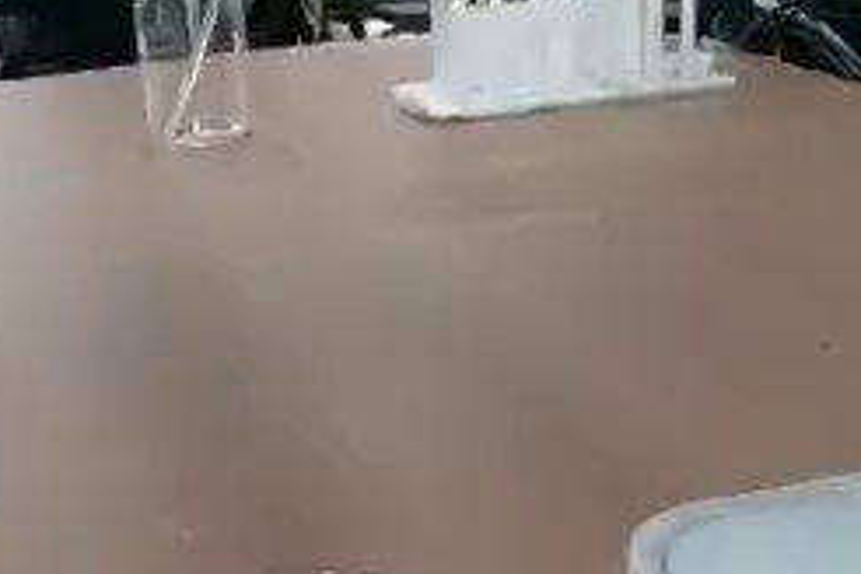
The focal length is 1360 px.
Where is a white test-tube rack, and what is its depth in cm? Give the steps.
Position in the image: (572, 40)
Edge pixels: (430, 36), (695, 14)
Size in the image = sqrt((695 - 430)**2 + (36 - 14)**2) = 266 px
True size ~ 18.7 cm
Depth = focal length * true size / size in the image = 1360 * 18.7 / 266 = 95.6 cm
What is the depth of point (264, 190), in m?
0.725
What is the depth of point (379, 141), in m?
0.830
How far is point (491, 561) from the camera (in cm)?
32.0
